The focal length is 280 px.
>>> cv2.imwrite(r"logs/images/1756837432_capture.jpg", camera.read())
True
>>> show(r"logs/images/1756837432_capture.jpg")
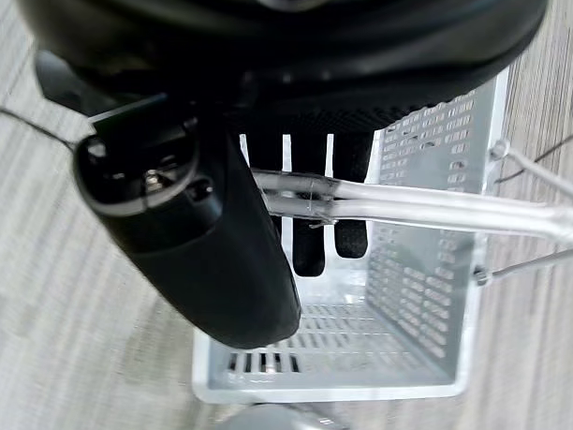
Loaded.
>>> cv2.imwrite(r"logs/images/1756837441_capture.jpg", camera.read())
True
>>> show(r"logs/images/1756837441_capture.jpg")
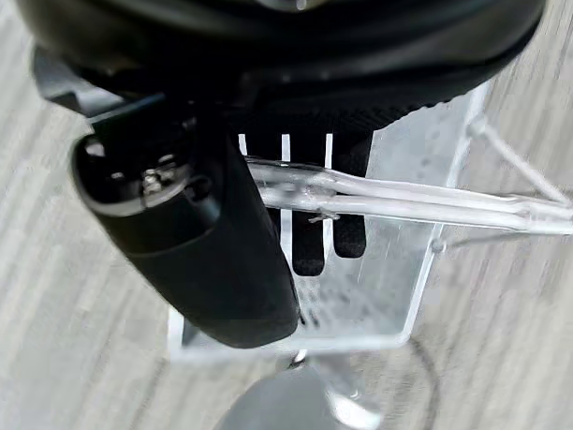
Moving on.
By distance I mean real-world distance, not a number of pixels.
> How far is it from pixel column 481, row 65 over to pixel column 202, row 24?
5.9 centimeters.
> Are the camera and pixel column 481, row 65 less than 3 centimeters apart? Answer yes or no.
No.
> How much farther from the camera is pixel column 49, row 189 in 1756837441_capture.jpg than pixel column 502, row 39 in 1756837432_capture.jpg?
58.3 centimeters.
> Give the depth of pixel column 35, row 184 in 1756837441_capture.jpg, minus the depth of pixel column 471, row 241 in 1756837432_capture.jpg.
36.7 centimeters.
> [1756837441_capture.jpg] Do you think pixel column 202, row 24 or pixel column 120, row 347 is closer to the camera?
Pixel column 202, row 24.
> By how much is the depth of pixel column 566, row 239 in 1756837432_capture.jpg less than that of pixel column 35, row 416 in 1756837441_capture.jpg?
49.9 centimeters.
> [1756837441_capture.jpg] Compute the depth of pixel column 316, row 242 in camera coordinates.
12.9 centimeters.
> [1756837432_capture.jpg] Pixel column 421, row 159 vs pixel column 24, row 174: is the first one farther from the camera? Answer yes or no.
No.
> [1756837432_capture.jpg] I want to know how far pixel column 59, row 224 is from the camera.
63.8 centimeters.
